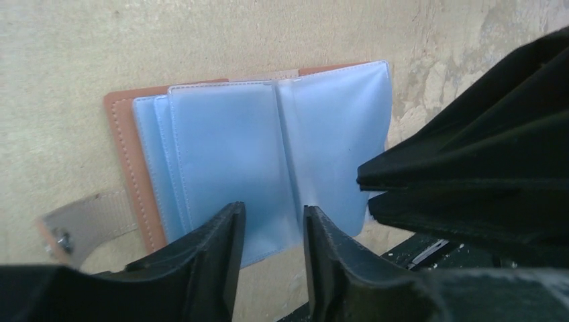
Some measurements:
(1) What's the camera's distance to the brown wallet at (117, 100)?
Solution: 0.131 metres from the camera.
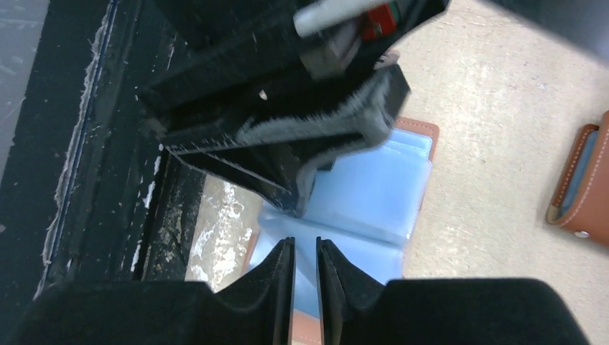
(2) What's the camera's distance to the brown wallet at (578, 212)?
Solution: 0.183 metres from the camera.
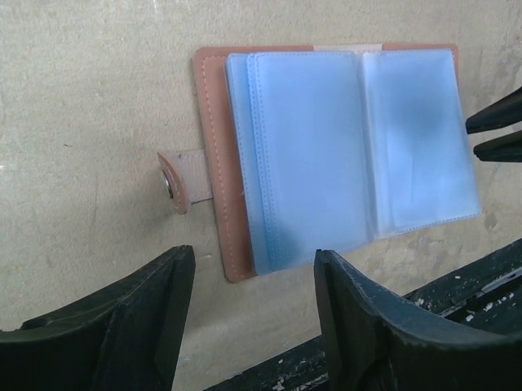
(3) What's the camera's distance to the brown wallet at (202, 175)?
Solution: 0.155 metres from the camera.
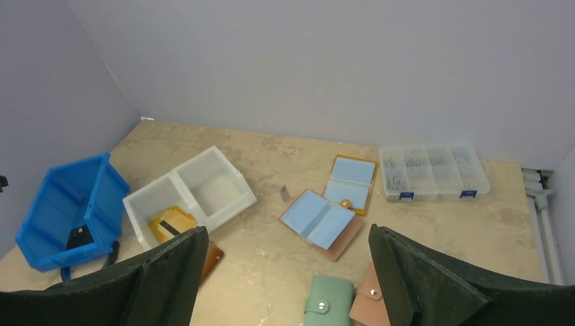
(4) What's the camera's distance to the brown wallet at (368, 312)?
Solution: 0.469 metres from the camera.
